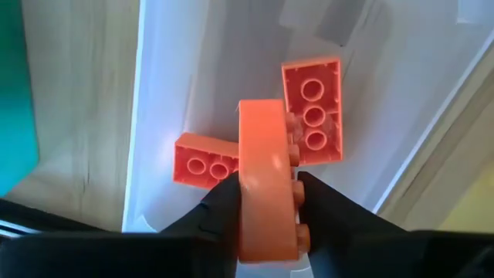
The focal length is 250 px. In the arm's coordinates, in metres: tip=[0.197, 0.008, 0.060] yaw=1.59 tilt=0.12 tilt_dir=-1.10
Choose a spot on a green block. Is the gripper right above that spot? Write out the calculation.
Green block: at (18, 130)
Going straight down, the gripper lands at: (271, 185)
Offset right in the image ≈ -0.193 m
Offset up in the image ≈ -0.004 m
Image right, in the arm's axes = (cos(yaw), sin(yaw)) = (cos(1.59), sin(1.59)) = (-0.019, 1.000)
Image up, in the arm's axes = (-sin(yaw), cos(yaw)) = (-1.000, -0.019)
Move = offset right · image right + offset up · image up = -0.193 · (-0.019, 1.000) + (-0.004) · (-1.000, -0.019) = (0.008, -0.193) m
Target = tip + move = (0.197, 0.008) + (0.008, -0.193) = (0.205, -0.185) m
Distance to move = √(0.008² + (-0.193)²) = 0.193 m
Lined up (within 0.02 m)? 0.193 ≥ 0.02, so no
